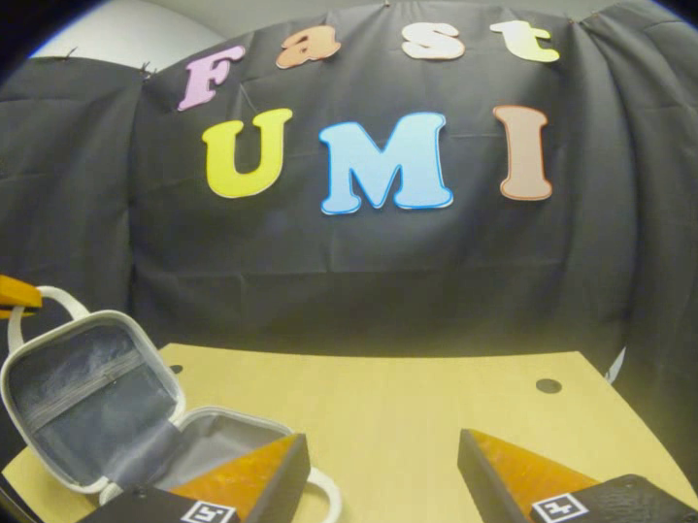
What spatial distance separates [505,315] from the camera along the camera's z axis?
732mm

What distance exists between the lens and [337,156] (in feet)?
2.738

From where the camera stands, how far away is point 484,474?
0.084 meters

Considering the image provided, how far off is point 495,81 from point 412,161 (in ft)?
1.308

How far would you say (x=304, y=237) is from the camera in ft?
2.864

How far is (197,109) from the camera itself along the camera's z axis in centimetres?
97.6

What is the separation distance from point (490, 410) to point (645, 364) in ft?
1.713

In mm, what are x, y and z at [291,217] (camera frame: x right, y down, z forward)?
(-166, -145, 881)

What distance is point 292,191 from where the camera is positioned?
0.876 meters

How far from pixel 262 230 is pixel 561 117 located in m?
0.949

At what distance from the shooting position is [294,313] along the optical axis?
89.7 centimetres

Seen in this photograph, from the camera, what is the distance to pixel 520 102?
0.664 metres

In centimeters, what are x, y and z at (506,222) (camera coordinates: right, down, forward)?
(39.4, -12.4, 71.5)

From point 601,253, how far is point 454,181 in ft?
1.481

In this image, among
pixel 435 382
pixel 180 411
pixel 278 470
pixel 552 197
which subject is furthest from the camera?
pixel 552 197

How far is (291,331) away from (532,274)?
70.8 cm

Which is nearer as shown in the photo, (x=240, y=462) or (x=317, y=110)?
(x=240, y=462)

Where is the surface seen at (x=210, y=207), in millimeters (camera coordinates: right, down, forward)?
(-466, -218, 959)

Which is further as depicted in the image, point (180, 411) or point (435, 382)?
point (435, 382)

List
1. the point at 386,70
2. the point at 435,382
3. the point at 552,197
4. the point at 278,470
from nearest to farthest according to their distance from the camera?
the point at 278,470 < the point at 435,382 < the point at 552,197 < the point at 386,70

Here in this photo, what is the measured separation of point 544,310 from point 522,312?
6.2 centimetres

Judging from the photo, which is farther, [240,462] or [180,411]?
[180,411]

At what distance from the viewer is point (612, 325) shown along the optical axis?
618mm
